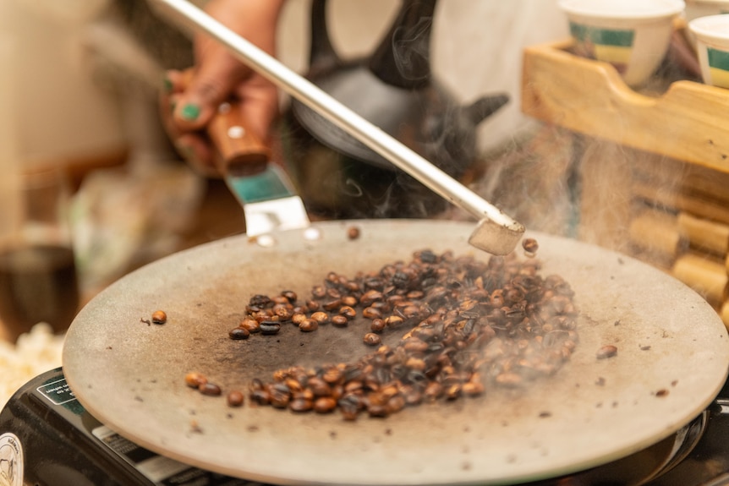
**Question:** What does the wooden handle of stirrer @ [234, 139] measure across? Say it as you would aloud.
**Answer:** one inch

